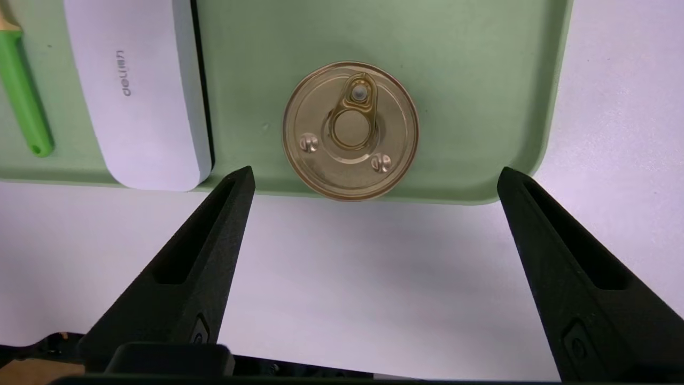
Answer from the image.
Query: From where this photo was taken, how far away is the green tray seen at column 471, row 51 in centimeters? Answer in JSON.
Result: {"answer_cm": 17.7}
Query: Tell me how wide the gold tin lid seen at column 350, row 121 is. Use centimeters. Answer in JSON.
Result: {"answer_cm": 6.4}
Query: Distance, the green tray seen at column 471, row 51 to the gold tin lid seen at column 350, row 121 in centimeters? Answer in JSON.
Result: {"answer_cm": 7.5}
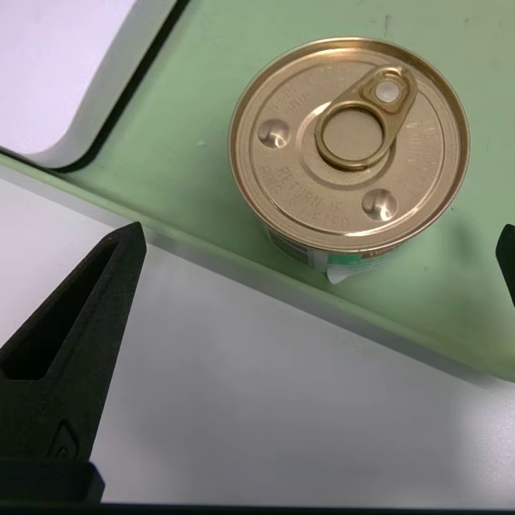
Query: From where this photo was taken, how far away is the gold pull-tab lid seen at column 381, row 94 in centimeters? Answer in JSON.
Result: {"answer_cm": 12.3}
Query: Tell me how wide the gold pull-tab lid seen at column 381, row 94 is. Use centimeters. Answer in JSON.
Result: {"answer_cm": 1.8}
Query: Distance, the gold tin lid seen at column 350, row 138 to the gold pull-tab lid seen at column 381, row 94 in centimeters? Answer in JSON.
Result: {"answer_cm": 1.5}
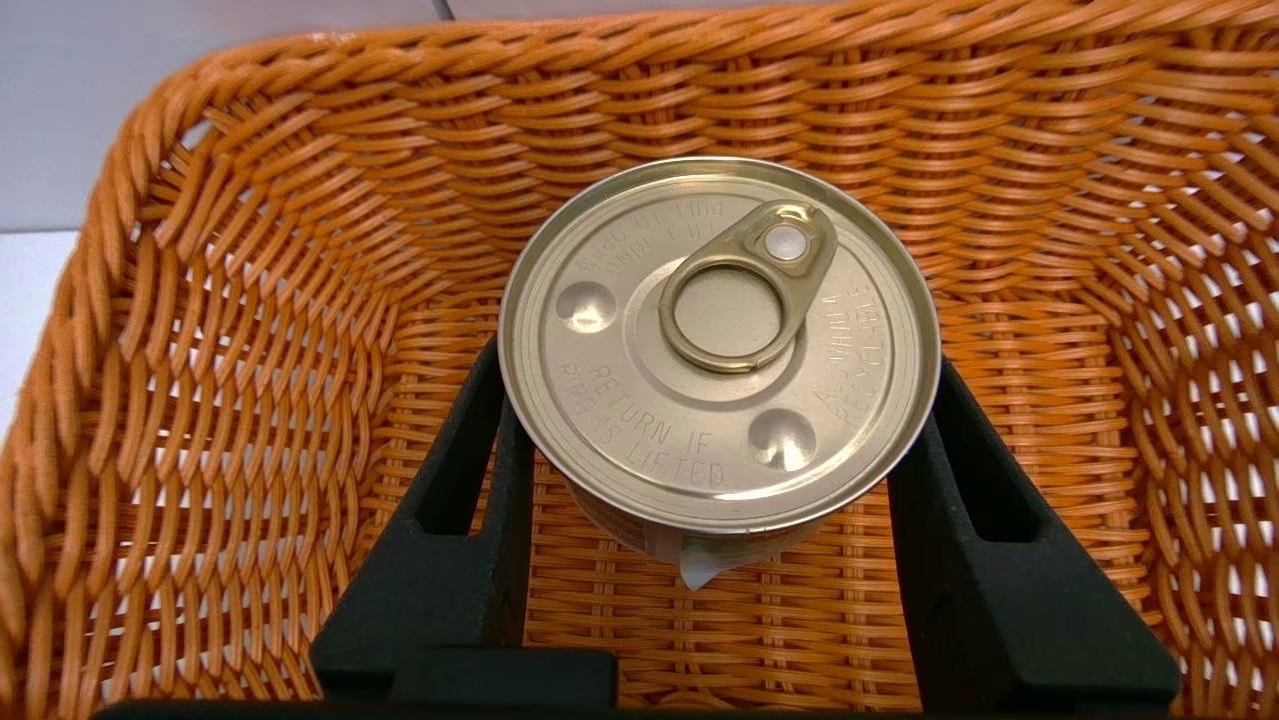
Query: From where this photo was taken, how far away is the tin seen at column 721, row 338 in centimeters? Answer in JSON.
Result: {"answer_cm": 9.5}
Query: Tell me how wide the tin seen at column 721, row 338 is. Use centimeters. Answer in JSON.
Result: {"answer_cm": 6.5}
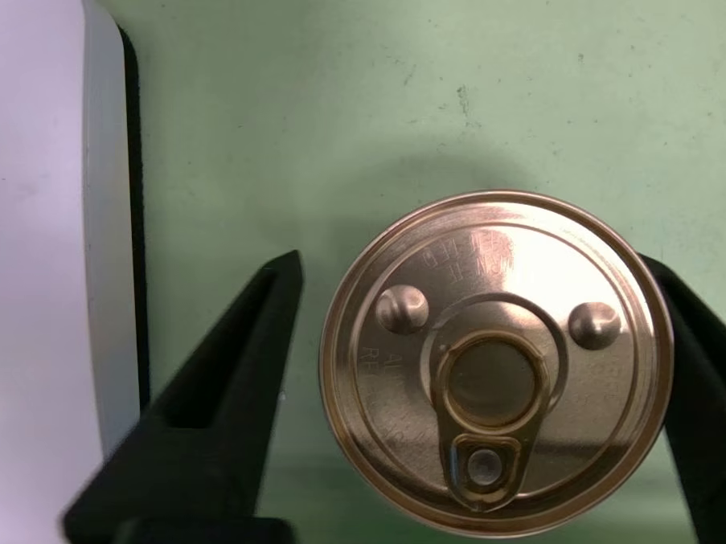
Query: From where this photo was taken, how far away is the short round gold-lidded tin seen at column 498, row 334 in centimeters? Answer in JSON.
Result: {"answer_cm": 9.7}
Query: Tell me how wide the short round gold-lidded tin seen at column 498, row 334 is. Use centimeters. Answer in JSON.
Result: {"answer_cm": 6.6}
